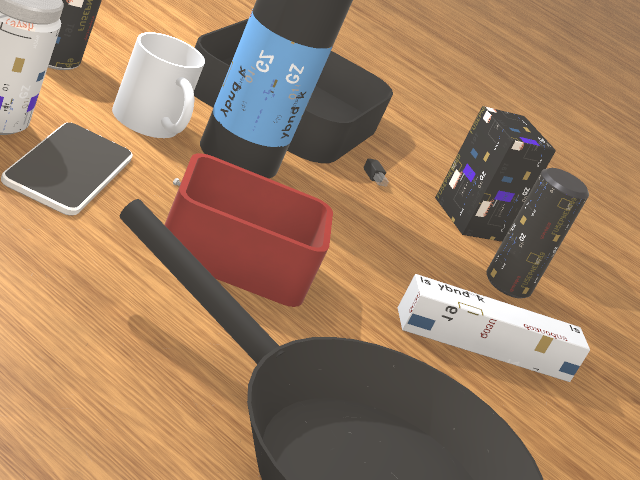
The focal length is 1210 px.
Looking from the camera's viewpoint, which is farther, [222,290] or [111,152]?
[111,152]

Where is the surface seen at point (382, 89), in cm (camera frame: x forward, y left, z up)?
(150.0, -7.7, 18.6)

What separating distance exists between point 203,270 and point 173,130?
12.07 inches

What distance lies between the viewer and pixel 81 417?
33.09 inches

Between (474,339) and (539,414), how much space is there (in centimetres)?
9.2

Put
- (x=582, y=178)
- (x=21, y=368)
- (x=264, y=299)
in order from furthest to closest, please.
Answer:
(x=582, y=178) → (x=264, y=299) → (x=21, y=368)

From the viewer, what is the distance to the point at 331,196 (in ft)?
4.25

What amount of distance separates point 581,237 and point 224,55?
1.602 feet

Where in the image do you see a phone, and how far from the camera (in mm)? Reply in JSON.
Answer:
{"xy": [67, 168], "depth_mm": 1104}

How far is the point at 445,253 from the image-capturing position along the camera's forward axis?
4.225ft

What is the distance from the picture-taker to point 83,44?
4.224 ft

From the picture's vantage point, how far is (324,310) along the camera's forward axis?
1090mm

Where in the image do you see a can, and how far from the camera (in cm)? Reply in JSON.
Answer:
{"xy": [537, 232], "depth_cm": 122.3}

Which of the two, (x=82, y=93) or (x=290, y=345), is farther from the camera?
(x=82, y=93)

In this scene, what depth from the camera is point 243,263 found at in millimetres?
1053

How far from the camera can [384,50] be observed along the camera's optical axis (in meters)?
1.78

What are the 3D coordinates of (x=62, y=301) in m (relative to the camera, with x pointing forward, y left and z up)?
(0.945, 0.200, -0.048)

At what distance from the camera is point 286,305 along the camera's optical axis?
3.514 ft

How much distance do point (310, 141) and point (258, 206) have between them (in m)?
0.22
